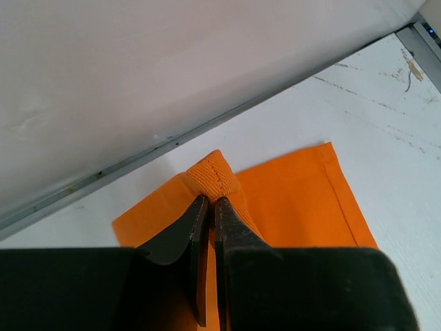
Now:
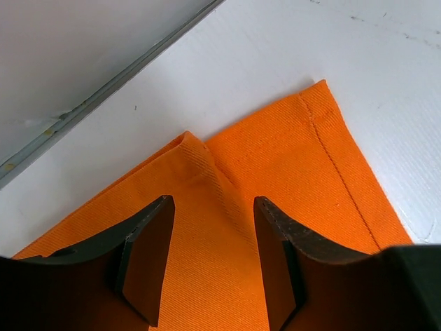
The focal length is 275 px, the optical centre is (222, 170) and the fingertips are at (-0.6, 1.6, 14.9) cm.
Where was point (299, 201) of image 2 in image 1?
[311, 207]
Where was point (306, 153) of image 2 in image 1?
[317, 180]
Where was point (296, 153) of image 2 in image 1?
[311, 179]
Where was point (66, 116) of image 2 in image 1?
[172, 138]
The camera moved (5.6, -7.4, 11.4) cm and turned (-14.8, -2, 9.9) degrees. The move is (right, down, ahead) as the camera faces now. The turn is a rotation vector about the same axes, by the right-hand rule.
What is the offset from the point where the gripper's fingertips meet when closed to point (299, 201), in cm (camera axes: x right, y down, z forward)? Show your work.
In image 1: (311, 207)
Lens distortion: small
Corrected for the turn = (311, 207) rotated by (14.8, 2, -9.9) degrees = (321, 119)
Shift in y = 119 − 201 = -82 px
Pixels from centre = 119 − 170 = -51 px
Depth = (focal length × move down − pixels from centre × move ahead) ÷ shift = (275 × (-7.4) − (-51) × 11.4) ÷ (-82) = (-2035 − (-581.4)) ÷ (-82) = -1453.6 ÷ (-82) = 17.7 cm
Right of the camera = (x − centre x) × depth ÷ focal length = (299 − 222) × 17.7 ÷ 275 = 5.0 cm
Down from the camera = (y − centre y) × depth ÷ focal length = (201 − 170) × 17.7 ÷ 275 = 2.0 cm
From the fingertips = (right, down, depth) − fingertips = (5.0, 2.0, 17.7) − (-0.6, 1.6, 14.9) = (5.6, 0.4, 2.8) cm
If I closed now, would that point be between the fingertips? no
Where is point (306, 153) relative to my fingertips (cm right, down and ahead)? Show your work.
In image 1: (317, 180)
Lens distortion: small
Corrected for the turn = (317, 180) rotated by (14.8, 2, -9.9) degrees = (325, 90)
Shift in y = 90 − 153 = -63 px
Pixels from centre = 90 − 170 = -80 px
Depth = (focal length × move down − pixels from centre × move ahead) ÷ shift = (275 × (-7.4) − (-80) × 11.4) ÷ (-63) = (-2035 − (-912)) ÷ (-63) = -1123 ÷ (-63) = 17.8 cm
Right of the camera = (x − centre x) × depth ÷ focal length = (306 − 222) × 17.8 ÷ 275 = 5.4 cm
Down from the camera = (y − centre y) × depth ÷ focal length = (153 − 170) × 17.8 ÷ 275 = -1.1 cm
From the fingertips = (right, down, depth) − fingertips = (5.4, -1.1, 17.8) − (-0.6, 1.6, 14.9) = (6.0, -2.7, 2.9) cm
If I closed now, would that point be between the fingertips? no
